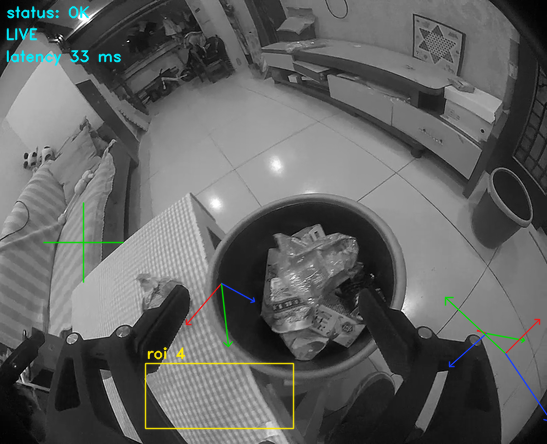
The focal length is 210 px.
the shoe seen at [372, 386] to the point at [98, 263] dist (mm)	1052
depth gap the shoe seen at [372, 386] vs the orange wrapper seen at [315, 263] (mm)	162
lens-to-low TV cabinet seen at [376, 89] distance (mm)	754
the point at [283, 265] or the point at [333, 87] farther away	point at [333, 87]
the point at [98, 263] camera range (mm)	611
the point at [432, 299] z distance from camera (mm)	520
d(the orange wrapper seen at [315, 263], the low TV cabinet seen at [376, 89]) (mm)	976
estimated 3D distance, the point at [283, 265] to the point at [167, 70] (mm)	4397
